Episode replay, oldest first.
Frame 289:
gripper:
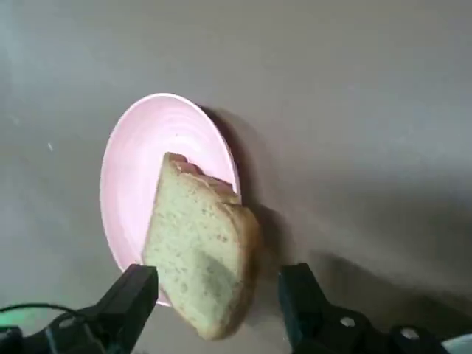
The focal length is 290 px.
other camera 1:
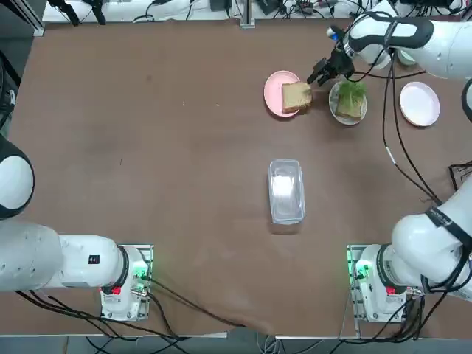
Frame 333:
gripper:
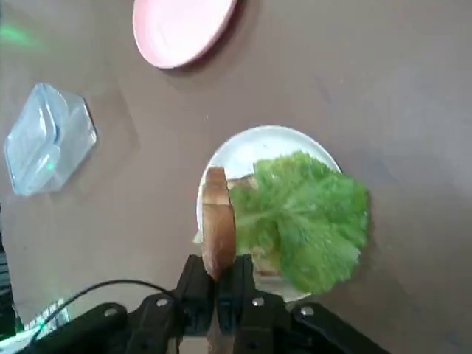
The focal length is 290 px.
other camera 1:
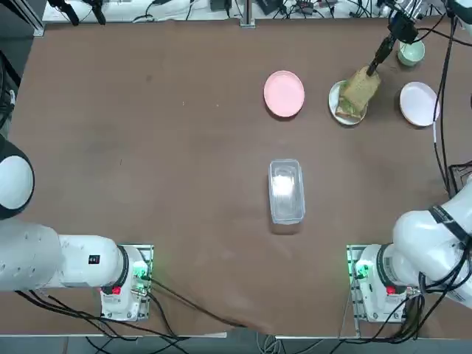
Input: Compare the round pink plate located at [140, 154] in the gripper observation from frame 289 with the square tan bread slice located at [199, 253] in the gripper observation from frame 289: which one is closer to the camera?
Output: square tan bread slice
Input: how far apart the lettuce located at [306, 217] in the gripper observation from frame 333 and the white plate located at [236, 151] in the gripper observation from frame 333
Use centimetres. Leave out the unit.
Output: 12.5
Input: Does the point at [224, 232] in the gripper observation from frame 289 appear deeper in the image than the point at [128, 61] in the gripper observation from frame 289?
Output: no
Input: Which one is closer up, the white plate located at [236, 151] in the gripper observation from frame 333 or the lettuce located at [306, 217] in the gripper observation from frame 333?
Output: lettuce
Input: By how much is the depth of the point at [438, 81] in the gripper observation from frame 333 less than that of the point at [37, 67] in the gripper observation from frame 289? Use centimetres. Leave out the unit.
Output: 26.9
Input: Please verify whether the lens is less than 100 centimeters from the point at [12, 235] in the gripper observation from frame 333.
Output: yes
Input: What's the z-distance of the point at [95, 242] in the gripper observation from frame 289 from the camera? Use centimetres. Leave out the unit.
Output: 39.8
